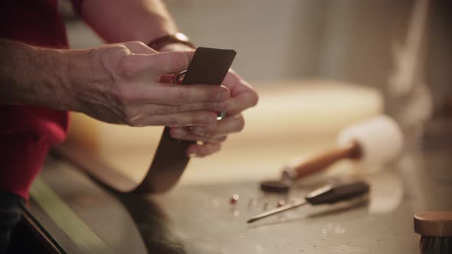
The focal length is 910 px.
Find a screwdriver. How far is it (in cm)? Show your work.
Position in the image: (323, 197)
Opposite edges: (247, 222), (368, 183)
Size in the image = √((368 − 247)² + (222 − 183)²) = 127 px
Real size ≈ 15.7 cm
Depth = focal length × real size ÷ size in the image = 910 × 15.7 ÷ 127 = 112.5 cm
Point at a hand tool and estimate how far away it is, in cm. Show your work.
Position in the image: (355, 147)
Opposite edges: (282, 176), (400, 130)
Size in the image = √((400 − 282)² + (176 − 130)²) = 127 px
Real size ≈ 18.1 cm
Depth = focal length × real size ÷ size in the image = 910 × 18.1 ÷ 127 = 129.7 cm
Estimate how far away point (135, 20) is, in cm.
115.5
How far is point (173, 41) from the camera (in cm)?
112.8
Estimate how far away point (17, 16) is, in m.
1.098
